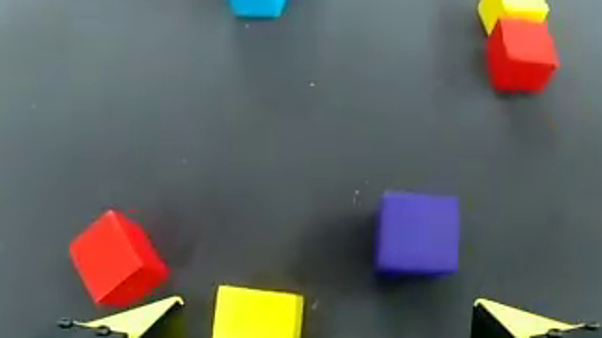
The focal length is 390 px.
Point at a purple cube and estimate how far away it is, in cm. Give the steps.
Location: (417, 223)
Edge pixels: (416, 273), (420, 194)
Size in pixels = sqrt((420 - 416)**2 + (273 - 194)**2) = 79 px
Real size ~ 3.1 cm
Distance from the camera = focal length * real size / size in pixels = 390 * 3.1 / 79 = 15.3 cm
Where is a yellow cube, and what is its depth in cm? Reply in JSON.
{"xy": [257, 322], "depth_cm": 13.7}
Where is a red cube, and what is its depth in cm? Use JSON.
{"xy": [522, 55], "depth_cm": 18.1}
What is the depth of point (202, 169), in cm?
19.4
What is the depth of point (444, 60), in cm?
21.6
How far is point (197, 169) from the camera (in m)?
0.19
